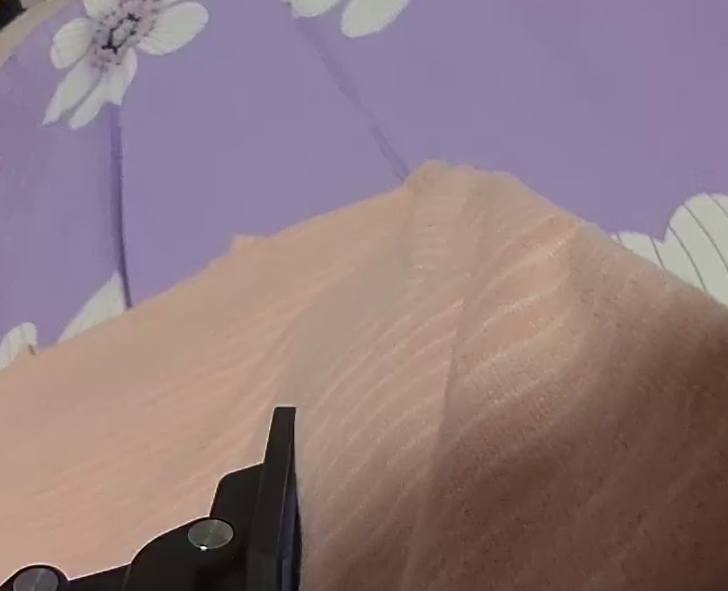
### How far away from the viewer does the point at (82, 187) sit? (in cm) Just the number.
36.9

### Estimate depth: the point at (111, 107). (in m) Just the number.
0.441

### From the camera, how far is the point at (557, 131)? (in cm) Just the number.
24.5

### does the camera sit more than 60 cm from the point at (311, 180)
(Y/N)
N.

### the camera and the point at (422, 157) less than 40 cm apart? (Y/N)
Y.

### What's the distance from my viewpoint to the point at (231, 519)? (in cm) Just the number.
8.4

